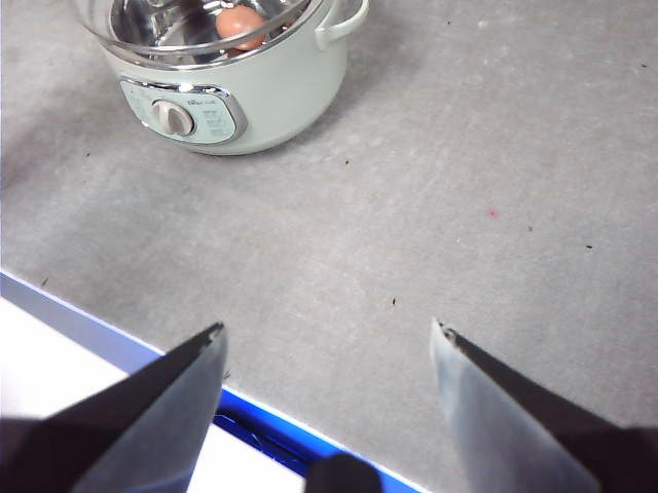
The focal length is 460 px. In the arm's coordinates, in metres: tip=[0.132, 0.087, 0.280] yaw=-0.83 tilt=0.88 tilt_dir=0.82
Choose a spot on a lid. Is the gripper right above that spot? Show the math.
Lid: pixel (151, 33)
Spot straight below the gripper: (362, 443)
Error right in the picture ≈ -0.202 m
Error up in the picture ≈ 0.366 m
Picture right, in the arm's axes = (cos(yaw), sin(yaw)) = (cos(-0.83), sin(-0.83)) = (0.675, -0.738)
Picture up, in the arm's axes = (-sin(yaw), cos(yaw)) = (0.738, 0.675)
Move = error right × picture right + error up × picture up = -0.202 × (0.675, -0.738) + 0.366 × (0.738, 0.675) = (0.134, 0.396) m
Goal = tip + move = (0.132, 0.087) + (0.134, 0.396) = (0.266, 0.483) m
Length of the move = √(0.134² + 0.396²) = 0.418 m
Lined up (within 0.02 m)? 0.418 ≥ 0.02, so no
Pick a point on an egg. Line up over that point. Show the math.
Egg: pixel (241, 20)
Spot straight below the gripper: (362, 443)
Error right in the picture ≈ -0.118 m
Error up in the picture ≈ 0.398 m
Picture right, in the arm's axes = (cos(yaw), sin(yaw)) = (cos(-0.83), sin(-0.83)) = (0.675, -0.738)
Picture up, in the arm's axes = (-sin(yaw), cos(yaw)) = (0.738, 0.675)
Move = error right × picture right + error up × picture up = -0.118 × (0.675, -0.738) + 0.398 × (0.738, 0.675) = (0.214, 0.356) m
Goal = tip + move = (0.132, 0.087) + (0.214, 0.356) = (0.346, 0.443) m
Length of the move = √(0.214² + 0.356²) = 0.415 m
Lined up before moving (within 0.02 m)? 0.415 ≥ 0.02, so no
